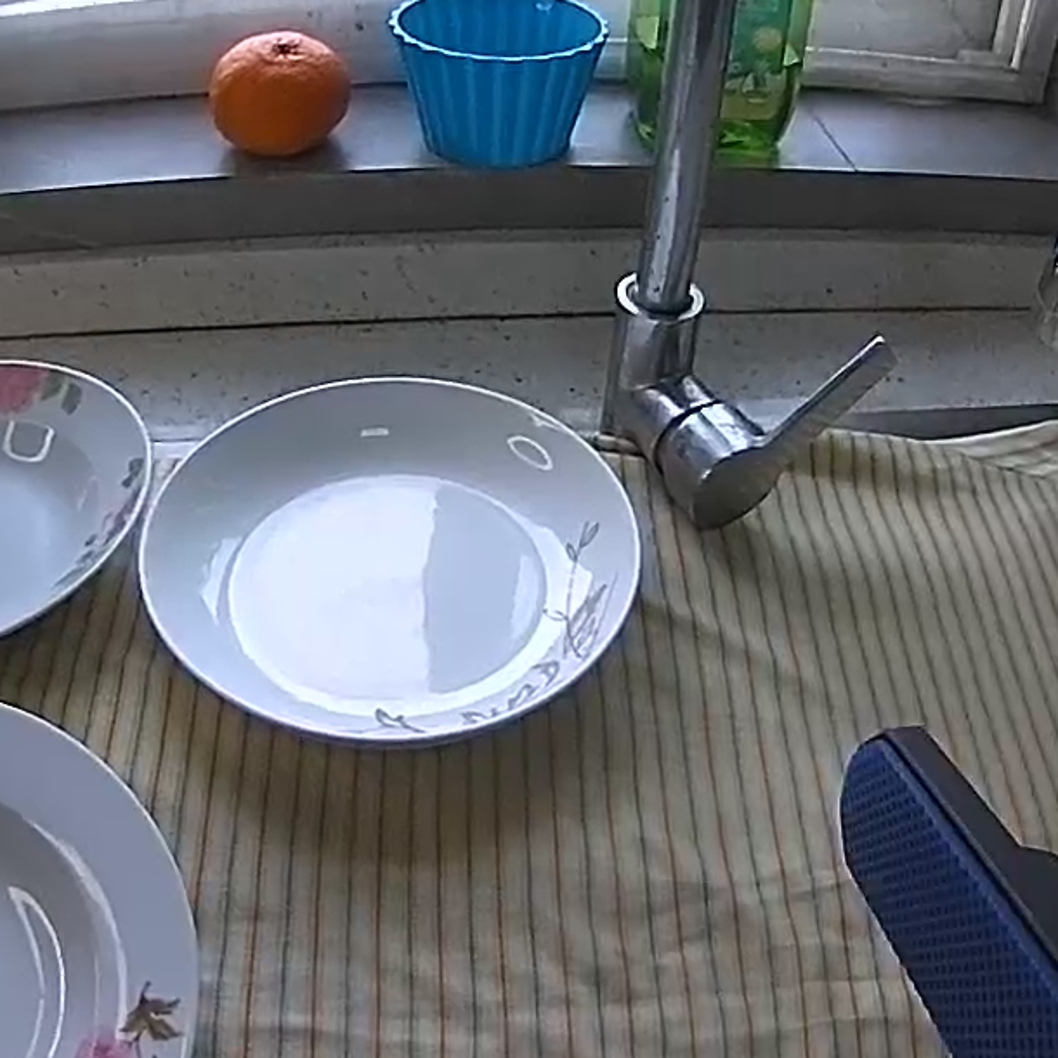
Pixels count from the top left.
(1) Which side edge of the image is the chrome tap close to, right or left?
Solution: right
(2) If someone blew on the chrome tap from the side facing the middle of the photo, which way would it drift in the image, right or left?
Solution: right
